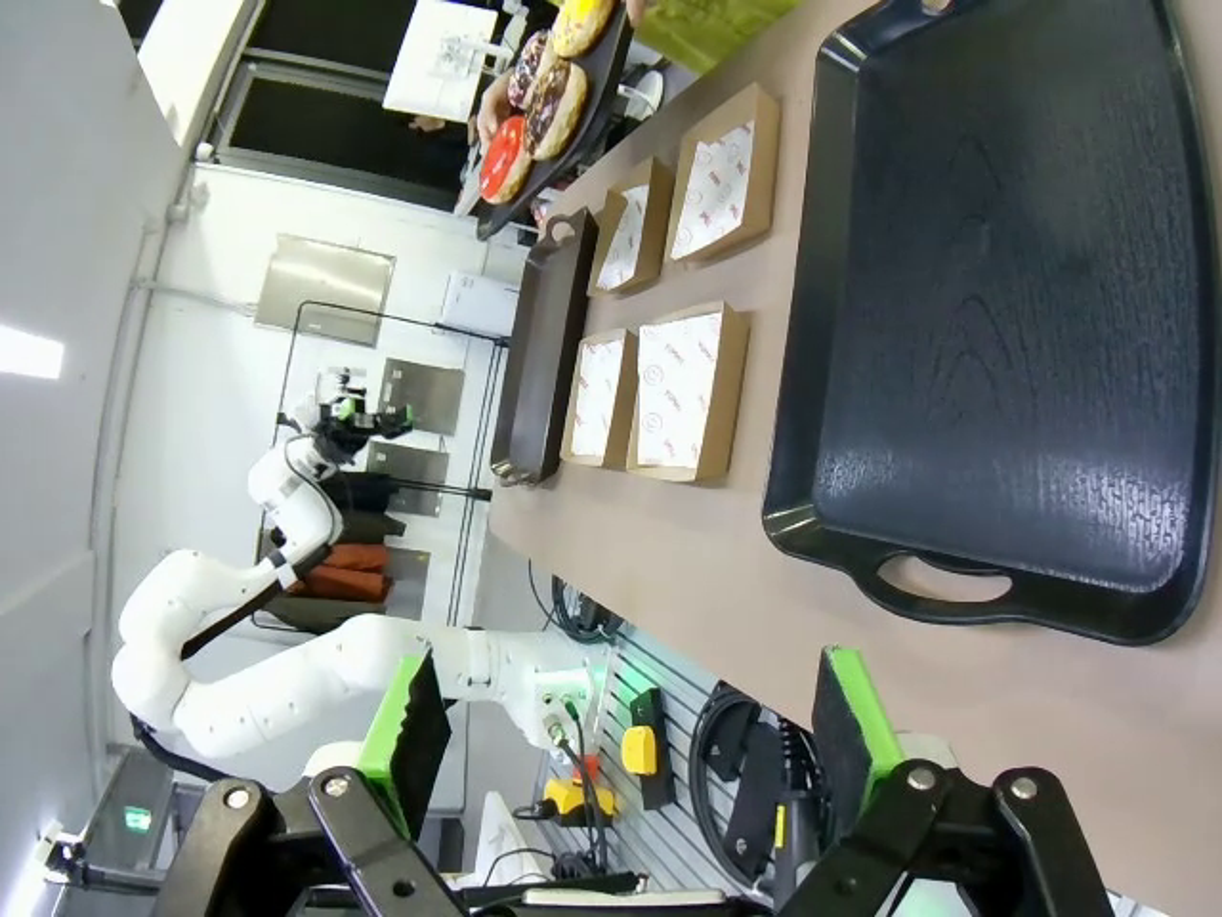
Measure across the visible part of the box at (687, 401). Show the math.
Physical size: about 15.1 cm
Opposite edges: (680, 480), (696, 307)
Size in pixels = sqrt((696 - 680)^2 + (480 - 307)^2) = 174 px
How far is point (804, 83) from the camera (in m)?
0.50
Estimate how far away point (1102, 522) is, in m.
0.25
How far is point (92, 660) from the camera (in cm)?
300.8
